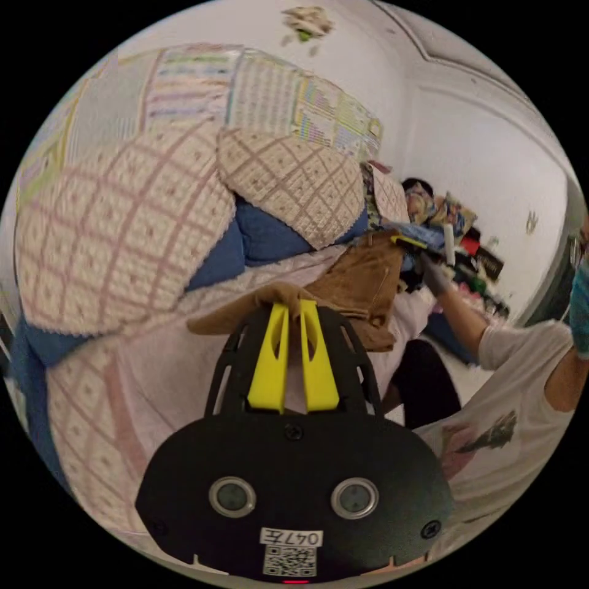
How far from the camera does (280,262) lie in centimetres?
123.6

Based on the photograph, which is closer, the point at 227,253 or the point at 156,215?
the point at 156,215

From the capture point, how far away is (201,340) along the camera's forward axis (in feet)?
2.19

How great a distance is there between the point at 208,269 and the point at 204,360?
19.22 inches

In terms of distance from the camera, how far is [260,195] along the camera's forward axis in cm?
94.0

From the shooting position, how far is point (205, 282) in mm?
889

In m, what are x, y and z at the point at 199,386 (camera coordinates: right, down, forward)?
(-0.354, 0.316, 0.527)

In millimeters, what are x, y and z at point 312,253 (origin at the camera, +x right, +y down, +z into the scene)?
(131, -389, 1412)

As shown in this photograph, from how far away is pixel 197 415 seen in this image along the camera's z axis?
1.492ft

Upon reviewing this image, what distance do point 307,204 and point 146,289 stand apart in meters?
1.14

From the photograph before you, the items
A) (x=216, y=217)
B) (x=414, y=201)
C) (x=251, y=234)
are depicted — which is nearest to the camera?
(x=216, y=217)

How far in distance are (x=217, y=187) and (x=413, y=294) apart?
1.51 metres

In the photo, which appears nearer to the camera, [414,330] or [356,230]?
[414,330]

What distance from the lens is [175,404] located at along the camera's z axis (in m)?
0.46

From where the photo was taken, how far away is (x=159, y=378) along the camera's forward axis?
0.50 metres

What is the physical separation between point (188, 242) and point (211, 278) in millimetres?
252

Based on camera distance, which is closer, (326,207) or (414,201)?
(326,207)

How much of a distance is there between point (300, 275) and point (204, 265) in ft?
1.91

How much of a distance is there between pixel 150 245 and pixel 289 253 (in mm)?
899

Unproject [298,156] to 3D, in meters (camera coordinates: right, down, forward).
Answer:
(0.011, -0.999, 0.965)

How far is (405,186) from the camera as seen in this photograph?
8.580 ft

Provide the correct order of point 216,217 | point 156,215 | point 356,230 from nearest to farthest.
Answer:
point 156,215
point 216,217
point 356,230

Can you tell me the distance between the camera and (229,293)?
924mm
